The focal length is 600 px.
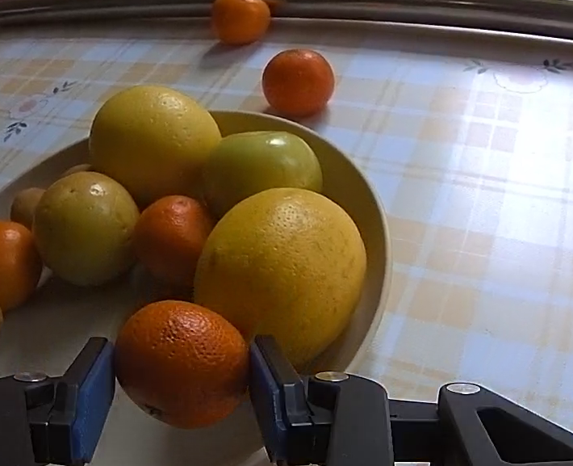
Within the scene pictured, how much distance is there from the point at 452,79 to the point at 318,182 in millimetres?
137

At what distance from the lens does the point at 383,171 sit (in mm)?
278

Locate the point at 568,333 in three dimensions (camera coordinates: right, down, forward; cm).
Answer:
(10.4, 3.6, 20.1)

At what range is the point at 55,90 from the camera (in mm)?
397

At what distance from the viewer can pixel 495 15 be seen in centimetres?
33.3

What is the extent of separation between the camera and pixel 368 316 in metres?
0.189

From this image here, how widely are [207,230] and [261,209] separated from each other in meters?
0.044

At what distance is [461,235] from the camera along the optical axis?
243 mm

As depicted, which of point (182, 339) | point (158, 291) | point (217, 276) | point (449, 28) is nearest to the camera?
point (182, 339)

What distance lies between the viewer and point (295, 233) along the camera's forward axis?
0.183 m

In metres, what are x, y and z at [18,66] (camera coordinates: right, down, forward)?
(-0.212, -0.135, 0.438)

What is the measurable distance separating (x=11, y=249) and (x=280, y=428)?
175mm

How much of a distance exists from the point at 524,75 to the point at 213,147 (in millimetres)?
188

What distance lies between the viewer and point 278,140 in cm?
23.2

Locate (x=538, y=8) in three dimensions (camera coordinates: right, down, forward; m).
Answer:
(0.156, -0.130, 0.322)

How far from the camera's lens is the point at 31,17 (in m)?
0.486

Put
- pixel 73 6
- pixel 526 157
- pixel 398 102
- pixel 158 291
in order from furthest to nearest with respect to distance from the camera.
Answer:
pixel 73 6 → pixel 398 102 → pixel 526 157 → pixel 158 291

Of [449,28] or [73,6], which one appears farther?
[73,6]

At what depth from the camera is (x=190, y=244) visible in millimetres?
223

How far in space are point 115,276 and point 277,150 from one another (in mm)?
82

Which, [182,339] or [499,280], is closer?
[182,339]

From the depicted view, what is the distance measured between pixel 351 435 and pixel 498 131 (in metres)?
0.238
